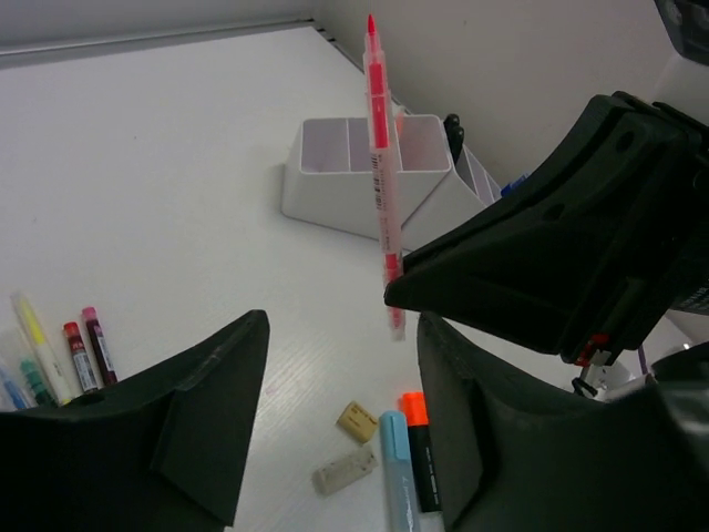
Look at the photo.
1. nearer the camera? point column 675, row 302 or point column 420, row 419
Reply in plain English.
Of point column 675, row 302 and point column 420, row 419, the lower depth value goes to point column 675, row 302.
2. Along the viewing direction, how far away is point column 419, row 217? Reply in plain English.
The distance from the camera to point column 419, row 217 is 50.2cm.
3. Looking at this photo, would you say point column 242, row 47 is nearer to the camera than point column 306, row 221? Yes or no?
No
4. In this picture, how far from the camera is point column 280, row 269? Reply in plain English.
Looking through the camera, point column 280, row 269 is about 45.2cm away.
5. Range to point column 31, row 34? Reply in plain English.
The range from the camera to point column 31, row 34 is 50.6cm.
